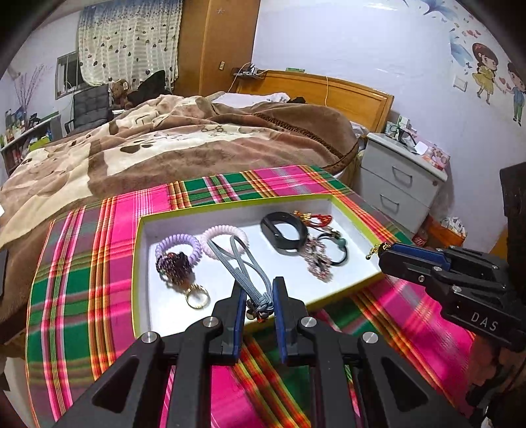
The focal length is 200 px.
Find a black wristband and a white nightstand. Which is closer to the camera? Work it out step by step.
Black wristband: at (271, 232), depth ~ 24.0 cm
White nightstand: at (395, 180), depth ~ 71.8 cm
Compare the depths: 24.0 < 71.8
Closer: black wristband
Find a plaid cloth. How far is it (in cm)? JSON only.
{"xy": [92, 252], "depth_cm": 19.5}
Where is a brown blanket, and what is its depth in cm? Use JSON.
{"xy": [170, 139], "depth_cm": 66.5}
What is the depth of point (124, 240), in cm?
22.1
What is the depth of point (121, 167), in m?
0.486
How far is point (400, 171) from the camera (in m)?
0.684
